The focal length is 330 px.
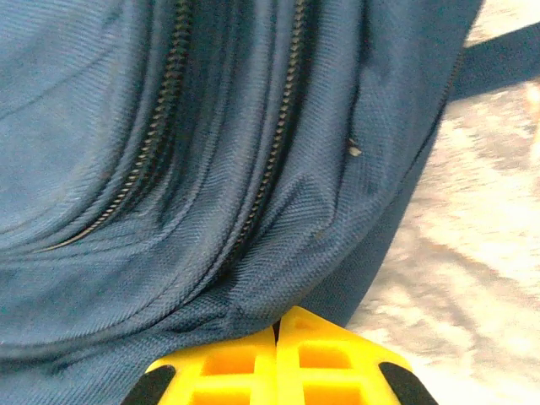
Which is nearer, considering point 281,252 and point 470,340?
point 281,252

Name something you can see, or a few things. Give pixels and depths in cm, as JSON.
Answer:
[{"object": "backpack strap", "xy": [498, 55], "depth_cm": 13.3}]

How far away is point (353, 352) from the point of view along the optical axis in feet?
0.222

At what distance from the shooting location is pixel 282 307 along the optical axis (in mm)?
71

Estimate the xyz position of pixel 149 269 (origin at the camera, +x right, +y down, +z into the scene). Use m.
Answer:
(-0.028, 0.016, 0.077)

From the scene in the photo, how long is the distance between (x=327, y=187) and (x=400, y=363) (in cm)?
3.7

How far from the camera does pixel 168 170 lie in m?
0.074

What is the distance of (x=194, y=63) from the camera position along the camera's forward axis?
0.065 meters

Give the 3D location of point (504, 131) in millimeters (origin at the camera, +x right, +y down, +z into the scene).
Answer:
(94, -28, 131)

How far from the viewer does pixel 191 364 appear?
0.064 meters

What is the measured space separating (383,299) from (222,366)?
0.086 metres

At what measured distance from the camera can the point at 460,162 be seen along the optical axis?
0.443 ft

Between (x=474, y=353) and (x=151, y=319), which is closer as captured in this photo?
(x=151, y=319)

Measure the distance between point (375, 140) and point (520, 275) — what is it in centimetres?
9.6

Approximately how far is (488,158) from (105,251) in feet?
0.461

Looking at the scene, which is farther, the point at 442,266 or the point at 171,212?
the point at 442,266

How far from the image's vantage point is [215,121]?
0.232 feet

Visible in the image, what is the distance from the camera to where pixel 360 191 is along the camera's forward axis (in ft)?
0.223
